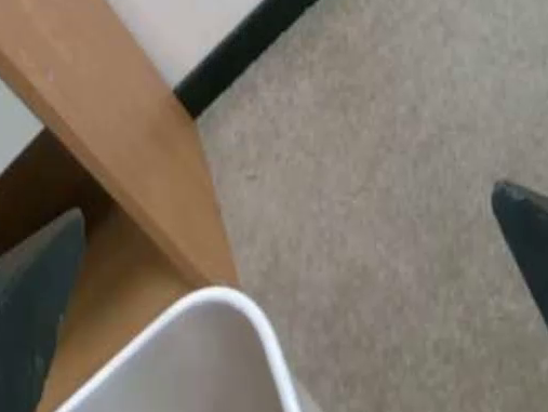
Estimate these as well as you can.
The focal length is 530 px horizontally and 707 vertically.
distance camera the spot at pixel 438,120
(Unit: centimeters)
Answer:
58.4 centimeters.
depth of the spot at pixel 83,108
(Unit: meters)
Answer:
0.445 meters.
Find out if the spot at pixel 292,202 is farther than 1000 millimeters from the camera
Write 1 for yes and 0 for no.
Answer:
0
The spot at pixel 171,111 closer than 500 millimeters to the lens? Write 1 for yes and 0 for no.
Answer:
0
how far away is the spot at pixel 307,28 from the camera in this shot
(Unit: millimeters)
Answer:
781 millimeters.
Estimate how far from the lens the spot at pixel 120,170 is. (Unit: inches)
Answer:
17.9 inches.
